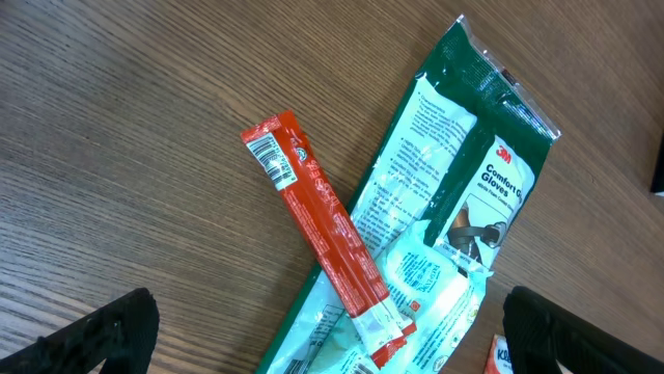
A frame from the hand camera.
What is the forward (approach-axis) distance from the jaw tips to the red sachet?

0.089 m

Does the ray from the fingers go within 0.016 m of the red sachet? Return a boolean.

false

